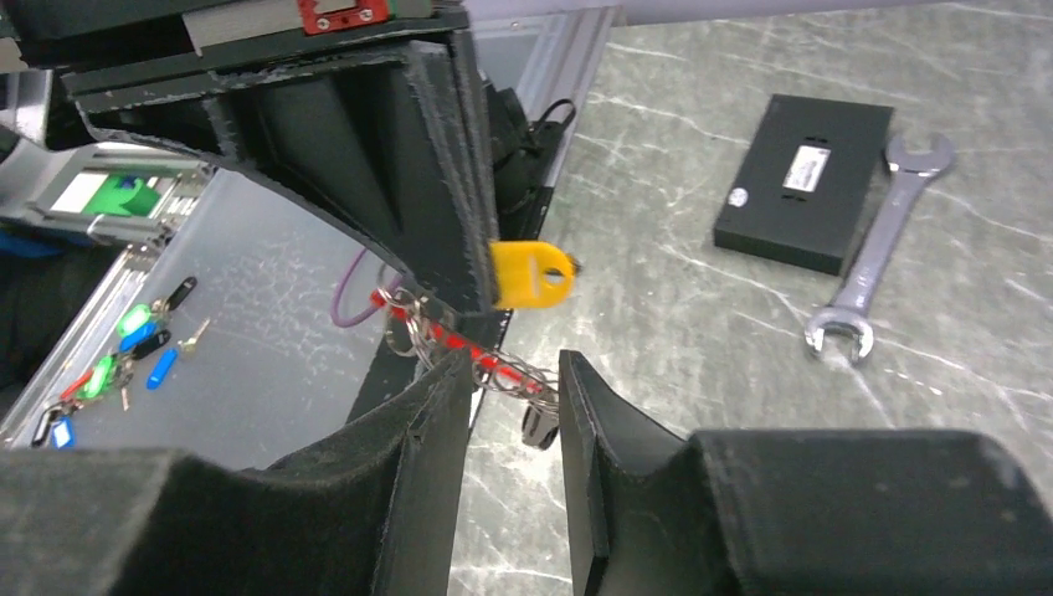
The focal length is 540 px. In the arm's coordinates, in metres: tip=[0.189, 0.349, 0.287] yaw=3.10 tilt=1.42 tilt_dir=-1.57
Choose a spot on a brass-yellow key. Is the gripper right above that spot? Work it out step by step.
Brass-yellow key: at (530, 273)
Where the gripper would land: (638, 519)
Offset right in the image: about 0.003 m
Offset up in the image: about 0.032 m
Image right, in the arm's axes = (cos(yaw), sin(yaw)) = (cos(3.10), sin(3.10)) = (-0.999, 0.042)
Image up, in the arm's axes = (-sin(yaw), cos(yaw)) = (-0.042, -0.999)
Move = offset right * image right + offset up * image up = 0.003 * (-0.999, 0.042) + 0.032 * (-0.042, -0.999) = (-0.004, -0.032) m
Target = tip + move = (0.189, 0.349) + (-0.004, -0.032) = (0.185, 0.317) m
Length of the move = sqrt((-0.004)^2 + (-0.032)^2) = 0.032 m
Lined up (within 0.02 m)? 0.032 >= 0.02, so no
